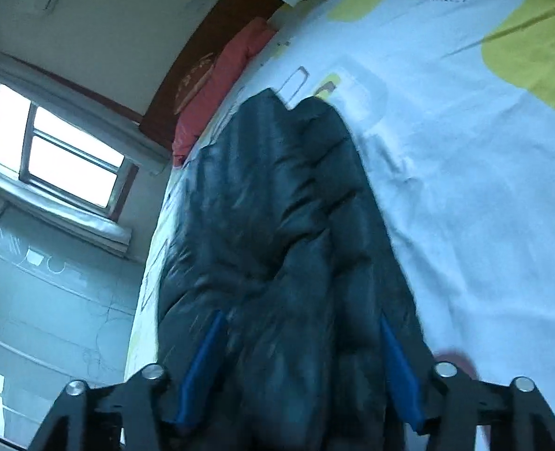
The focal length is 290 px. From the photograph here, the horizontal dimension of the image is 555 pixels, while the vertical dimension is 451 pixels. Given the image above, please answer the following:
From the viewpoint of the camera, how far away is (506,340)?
100 mm

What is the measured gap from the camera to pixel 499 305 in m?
0.11

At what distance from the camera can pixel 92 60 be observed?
4.702ft

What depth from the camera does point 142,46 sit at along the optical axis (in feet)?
4.80

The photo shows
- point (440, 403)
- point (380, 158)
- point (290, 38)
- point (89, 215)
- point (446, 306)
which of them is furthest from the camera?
point (89, 215)

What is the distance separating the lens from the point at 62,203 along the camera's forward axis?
2.06m

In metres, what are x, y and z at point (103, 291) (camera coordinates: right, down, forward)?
(-1.536, 0.544, 2.145)

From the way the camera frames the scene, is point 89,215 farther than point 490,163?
Yes

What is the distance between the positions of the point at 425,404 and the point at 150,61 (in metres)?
2.06

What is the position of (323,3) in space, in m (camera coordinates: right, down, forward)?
(0.122, -0.670, 0.670)

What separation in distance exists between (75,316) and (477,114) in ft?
8.36

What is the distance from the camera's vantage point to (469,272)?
0.13m

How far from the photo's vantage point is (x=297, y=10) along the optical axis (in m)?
0.98

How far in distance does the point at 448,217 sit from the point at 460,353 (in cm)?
8.1

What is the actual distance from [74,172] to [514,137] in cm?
276.8

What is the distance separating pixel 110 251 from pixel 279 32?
2339 millimetres

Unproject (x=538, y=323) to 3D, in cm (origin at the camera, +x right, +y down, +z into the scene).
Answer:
(12.5, 4.5, 9.0)

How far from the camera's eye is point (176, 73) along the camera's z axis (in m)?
1.56

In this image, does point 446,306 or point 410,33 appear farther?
point 410,33

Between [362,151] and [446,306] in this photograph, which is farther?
[362,151]

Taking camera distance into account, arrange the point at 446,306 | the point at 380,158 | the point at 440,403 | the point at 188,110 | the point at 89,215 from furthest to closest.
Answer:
the point at 89,215, the point at 188,110, the point at 380,158, the point at 446,306, the point at 440,403

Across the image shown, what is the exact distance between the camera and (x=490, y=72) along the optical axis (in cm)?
15.5

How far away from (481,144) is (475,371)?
0.457 ft
